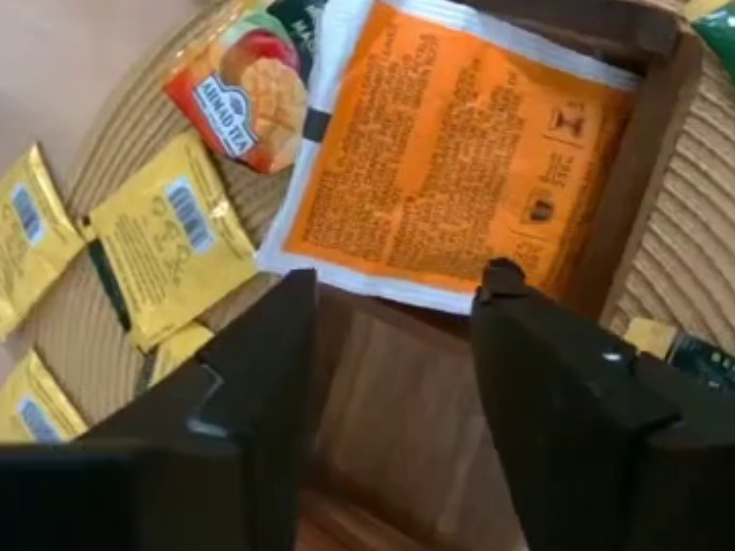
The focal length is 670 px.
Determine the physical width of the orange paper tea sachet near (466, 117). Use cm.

6.6cm

